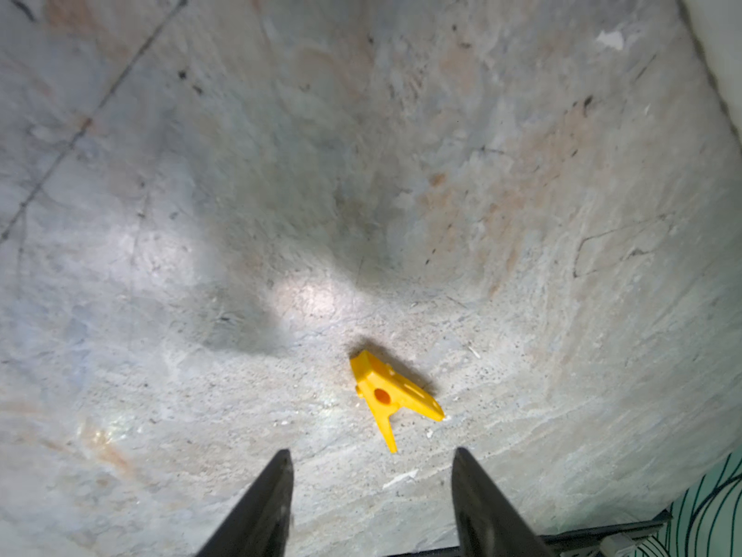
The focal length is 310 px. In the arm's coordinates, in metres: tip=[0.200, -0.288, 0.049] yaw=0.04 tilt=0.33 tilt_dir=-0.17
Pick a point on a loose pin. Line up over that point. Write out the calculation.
Loose pin: pixel (390, 398)
Where the gripper would land: (340, 362)
Gap right in the image ≈ 0.018 m
Gap up in the image ≈ -0.016 m
Image right, in the arm's axes = (cos(yaw), sin(yaw)) = (cos(0.04), sin(0.04)) = (0.999, 0.040)
Image up, in the arm's axes = (-sin(yaw), cos(yaw)) = (-0.040, 0.999)
Move = gap right · image right + gap up · image up = 0.018 · (0.999, 0.040) + (-0.016) · (-0.040, 0.999) = (0.019, -0.015) m
Target = tip + move = (0.200, -0.288) + (0.019, -0.015) = (0.219, -0.303) m
Distance to move = √(0.019² + (-0.015)²) = 0.024 m
Lined up before moving (within 0.02 m)? 0.024 ≥ 0.02, so no
